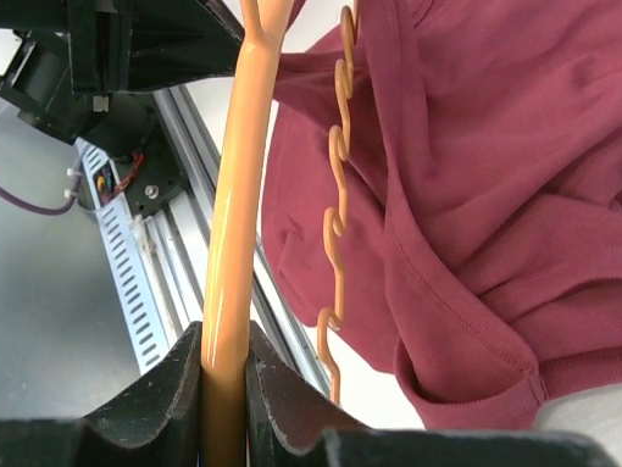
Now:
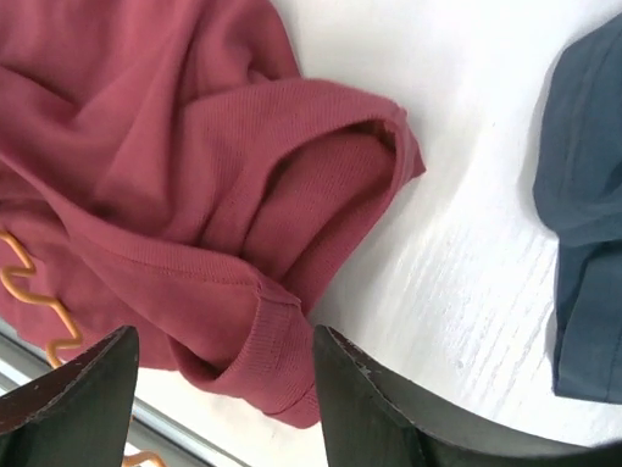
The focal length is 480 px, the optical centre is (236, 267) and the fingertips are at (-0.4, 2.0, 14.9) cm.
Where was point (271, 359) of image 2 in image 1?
[488, 424]
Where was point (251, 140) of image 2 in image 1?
[578, 250]
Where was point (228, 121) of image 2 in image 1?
[568, 224]
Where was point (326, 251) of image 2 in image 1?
[584, 369]
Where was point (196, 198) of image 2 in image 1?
[500, 264]
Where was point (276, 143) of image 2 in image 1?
[604, 265]
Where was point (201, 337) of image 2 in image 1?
[431, 365]
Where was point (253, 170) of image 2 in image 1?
[564, 271]
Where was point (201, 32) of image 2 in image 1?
[599, 148]
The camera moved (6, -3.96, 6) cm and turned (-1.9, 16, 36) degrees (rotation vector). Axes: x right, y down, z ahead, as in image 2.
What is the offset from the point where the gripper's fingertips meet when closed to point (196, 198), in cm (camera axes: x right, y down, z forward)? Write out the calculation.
In image 1: (500, 264)
Lens distortion: small
Without the rotation = (500, 264) rotated by (1.9, -16, -36) degrees = (303, 148)
Parallax in x = 303 - 196 = 107 px
Pixels from centre = 303 - 236 = 67 px
Depth = (focal length * move right - pixels from centre * move ahead) / parallax = (480 * 6 - 67 * 6) / 107 = (2880 - 402) / 107 = 2478 / 107 = 23.2 cm
Right of the camera = (x - centre x) * depth / focal length = (196 - 236) * 23.2 / 480 = -1.9 cm
Down from the camera = (y - centre y) * depth / focal length = (198 - 267) * 23.2 / 480 = -3.3 cm
From the fingertips = (right, down, depth) - fingertips = (-1.9, -3.3, 23.2) - (-0.4, 2.0, 14.9) = (-1.5, -5.3, 8.3) cm
If I closed now, would that point be between the fingertips? no
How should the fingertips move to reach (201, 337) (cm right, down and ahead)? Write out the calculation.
In image 1: (431, 365)
Lens distortion: small
Without the rotation = (431, 365) rotated by (1.9, -16, -36) degrees = (308, 259)
Parallax in x = 308 - 201 = 107 px
Pixels from centre = 308 - 236 = 72 px
Depth = (focal length * move right - pixels from centre * move ahead) / parallax = (480 * 6 - 72 * 6) / 107 = (2880 - 432) / 107 = 2448 / 107 = 22.9 cm
Right of the camera = (x - centre x) * depth / focal length = (201 - 236) * 22.9 / 480 = -1.7 cm
Down from the camera = (y - centre y) * depth / focal length = (337 - 267) * 22.9 / 480 = 3.3 cm
From the fingertips = (right, down, depth) - fingertips = (-1.7, 3.3, 22.9) - (-0.4, 2.0, 14.9) = (-1.3, 1.3, 8.0) cm
If I closed now, would that point be between the fingertips? no
